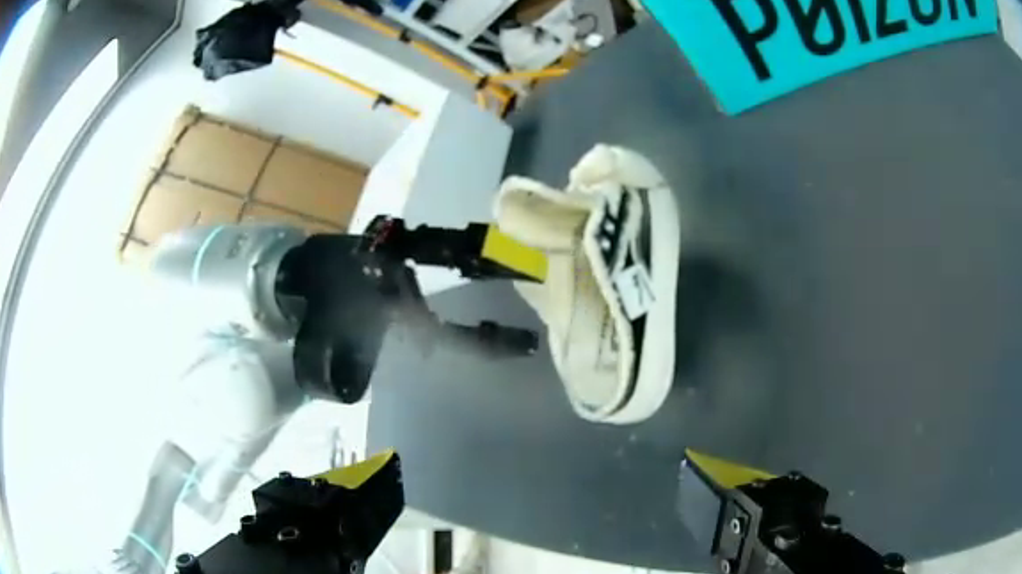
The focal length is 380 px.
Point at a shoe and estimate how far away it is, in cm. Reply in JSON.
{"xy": [614, 306], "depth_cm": 24.9}
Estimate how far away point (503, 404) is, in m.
0.426
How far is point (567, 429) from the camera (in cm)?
34.8
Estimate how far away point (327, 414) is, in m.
1.380
